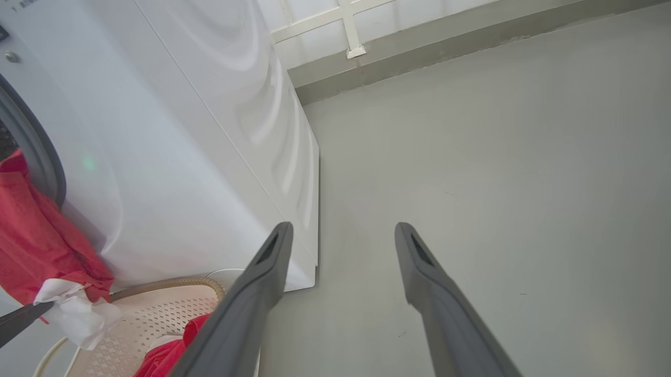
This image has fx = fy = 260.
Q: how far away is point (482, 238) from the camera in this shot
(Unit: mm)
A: 426 mm.
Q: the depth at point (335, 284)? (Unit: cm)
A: 45.7 cm.
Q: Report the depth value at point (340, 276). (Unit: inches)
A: 18.3 in.
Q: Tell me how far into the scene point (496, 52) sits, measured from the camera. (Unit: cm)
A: 80.1 cm.
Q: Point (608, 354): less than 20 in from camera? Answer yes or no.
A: Yes.
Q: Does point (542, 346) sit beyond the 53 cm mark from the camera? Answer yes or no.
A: No.
